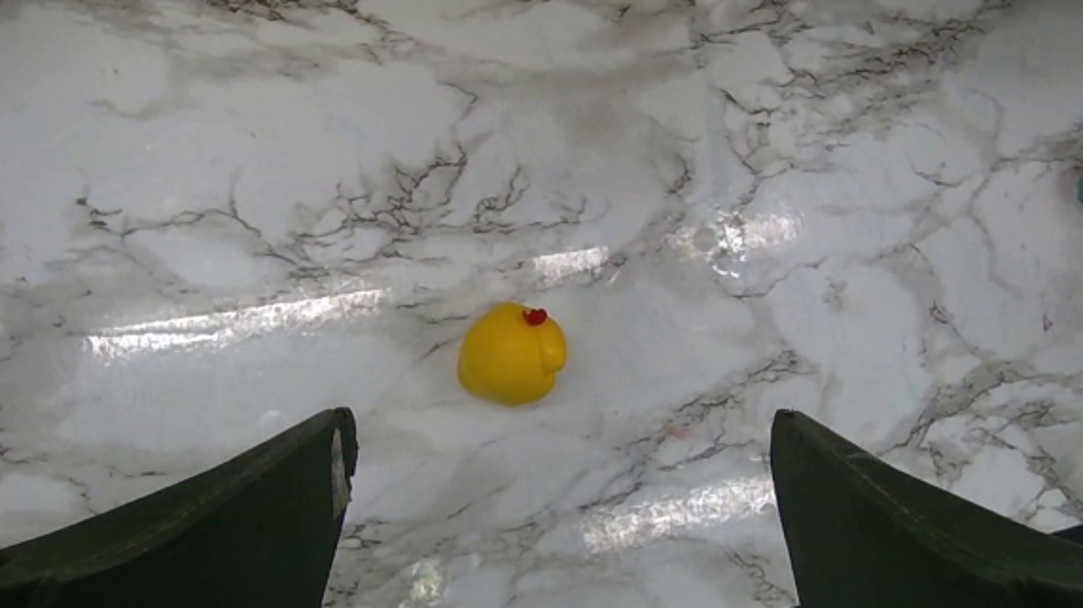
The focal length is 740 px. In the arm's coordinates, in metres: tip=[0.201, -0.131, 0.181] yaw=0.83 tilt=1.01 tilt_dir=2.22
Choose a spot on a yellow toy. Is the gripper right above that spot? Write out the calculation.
Yellow toy: pixel (514, 355)
Spot straight below the gripper: (467, 426)
Gap right in the image ≈ 0.011 m
Gap up in the image ≈ 0.025 m
Image right, in the arm's axes = (cos(yaw), sin(yaw)) = (cos(0.83), sin(0.83)) = (0.675, 0.738)
Image up, in the arm's axes = (-sin(yaw), cos(yaw)) = (-0.738, 0.675)
Move = gap right × image right + gap up × image up = 0.011 × (0.675, 0.738) + 0.025 × (-0.738, 0.675) = (-0.011, 0.025) m
Goal = tip + move = (0.201, -0.131) + (-0.011, 0.025) = (0.190, -0.106) m
Distance to move = √((-0.011)² + 0.025²) = 0.027 m
Lined up (within 0.02 m)? 0.027 ≥ 0.02, so no
